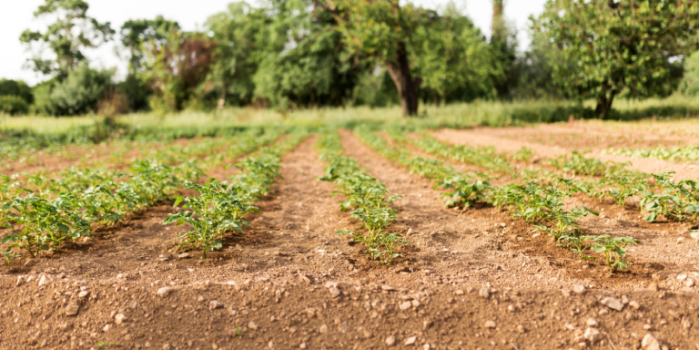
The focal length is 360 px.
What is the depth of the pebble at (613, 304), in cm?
232.6
